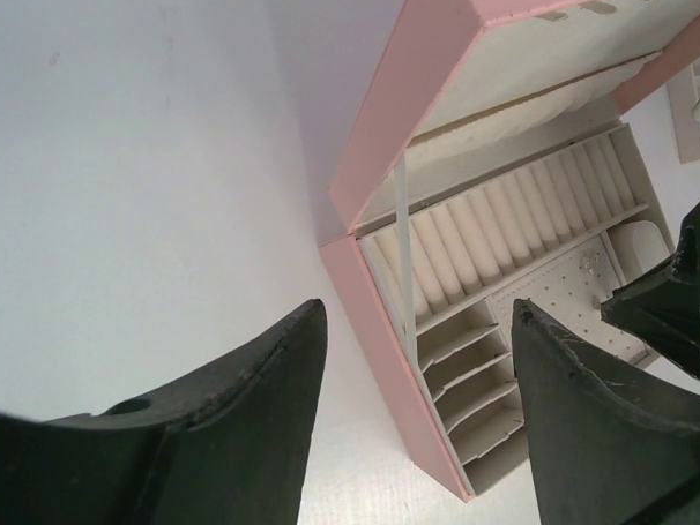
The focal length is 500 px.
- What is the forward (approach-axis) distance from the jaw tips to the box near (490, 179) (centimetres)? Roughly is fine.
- 15 centimetres
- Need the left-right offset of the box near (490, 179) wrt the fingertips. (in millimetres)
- 44 millimetres right
